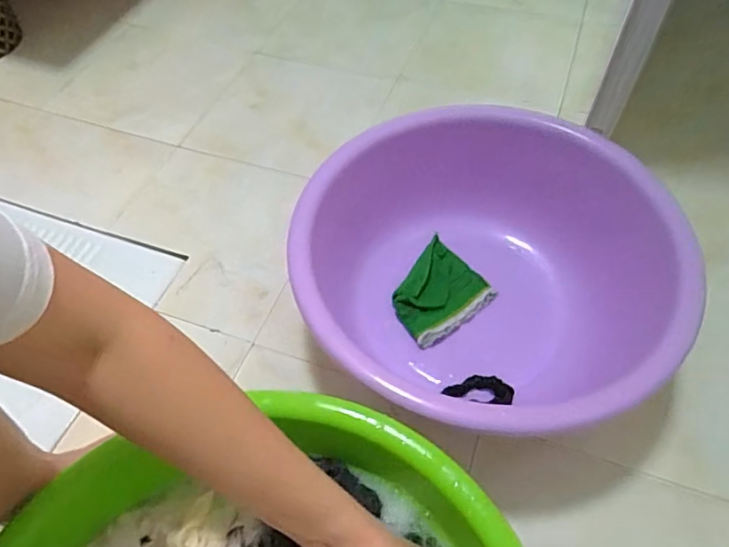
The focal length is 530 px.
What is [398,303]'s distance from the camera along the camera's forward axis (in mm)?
687

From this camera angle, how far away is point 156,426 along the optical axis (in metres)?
0.349

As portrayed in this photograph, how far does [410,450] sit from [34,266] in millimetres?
314

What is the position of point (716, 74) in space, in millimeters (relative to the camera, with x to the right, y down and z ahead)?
(821, -465, 1244)

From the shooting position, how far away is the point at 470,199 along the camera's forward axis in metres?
0.737

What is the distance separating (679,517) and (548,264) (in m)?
0.329

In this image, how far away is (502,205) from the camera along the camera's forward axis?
28.70 inches

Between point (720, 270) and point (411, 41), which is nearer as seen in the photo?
point (720, 270)

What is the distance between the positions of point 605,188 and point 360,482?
460 millimetres

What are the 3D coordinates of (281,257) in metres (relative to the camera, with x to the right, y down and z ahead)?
(-0.116, -0.023, 0.750)

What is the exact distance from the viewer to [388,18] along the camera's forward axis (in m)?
1.043

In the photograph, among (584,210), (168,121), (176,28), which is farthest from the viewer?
(176,28)

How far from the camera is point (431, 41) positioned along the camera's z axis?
1057 millimetres

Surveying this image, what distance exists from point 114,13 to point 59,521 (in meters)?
1.154

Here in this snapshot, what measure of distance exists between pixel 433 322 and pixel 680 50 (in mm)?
1091

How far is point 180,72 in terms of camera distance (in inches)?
42.35

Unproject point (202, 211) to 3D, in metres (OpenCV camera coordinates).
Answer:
(-0.250, -0.095, 0.819)

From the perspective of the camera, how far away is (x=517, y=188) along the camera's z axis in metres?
0.714

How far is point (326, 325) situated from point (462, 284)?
25.6 cm

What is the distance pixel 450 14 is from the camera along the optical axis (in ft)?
3.503

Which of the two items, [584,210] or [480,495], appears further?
[584,210]

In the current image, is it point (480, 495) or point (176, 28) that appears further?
point (176, 28)

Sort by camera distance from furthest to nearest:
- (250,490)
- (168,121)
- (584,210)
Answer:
(168,121), (584,210), (250,490)
